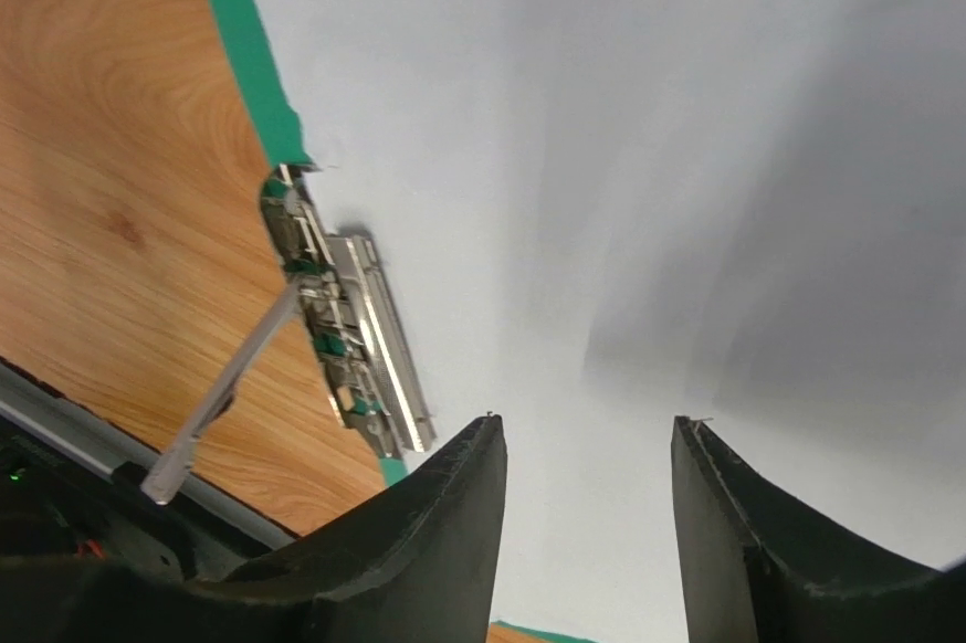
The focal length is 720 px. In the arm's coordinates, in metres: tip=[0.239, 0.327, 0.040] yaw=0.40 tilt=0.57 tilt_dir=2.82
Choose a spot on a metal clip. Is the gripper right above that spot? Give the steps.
Metal clip: at (346, 337)
Spot straight below the gripper: (635, 370)
Gap right in the image ≈ -0.086 m
Gap up in the image ≈ -0.007 m, ignoring height (the point only appears above the landing spot because of the viewpoint)
Image right, in the arm's axes = (cos(yaw), sin(yaw)) = (cos(0.40), sin(0.40)) = (0.921, 0.389)
Image up, in the arm's axes = (-sin(yaw), cos(yaw)) = (-0.389, 0.921)
Move = gap right * image right + gap up * image up = -0.086 * (0.921, 0.389) + (-0.007) * (-0.389, 0.921) = (-0.076, -0.040) m
Goal = tip + move = (0.239, 0.327) + (-0.076, -0.040) = (0.163, 0.287) m
Distance to move = sqrt((-0.076)^2 + (-0.040)^2) = 0.086 m
Lined up (within 0.02 m)? 0.086 >= 0.02, so no
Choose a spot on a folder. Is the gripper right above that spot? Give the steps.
Folder: at (264, 88)
Spot straight below the gripper: (635, 370)
Gap right in the image ≈ -0.102 m
Gap up in the image ≈ 0.059 m
Image right, in the arm's axes = (cos(yaw), sin(yaw)) = (cos(0.40), sin(0.40)) = (0.921, 0.389)
Image up, in the arm's axes = (-sin(yaw), cos(yaw)) = (-0.389, 0.921)
Move = gap right * image right + gap up * image up = -0.102 * (0.921, 0.389) + 0.059 * (-0.389, 0.921) = (-0.117, 0.015) m
Goal = tip + move = (0.239, 0.327) + (-0.117, 0.015) = (0.122, 0.342) m
Distance to move = sqrt((-0.117)^2 + 0.015^2) = 0.118 m
Lined up (within 0.02 m)? 0.118 >= 0.02, so no
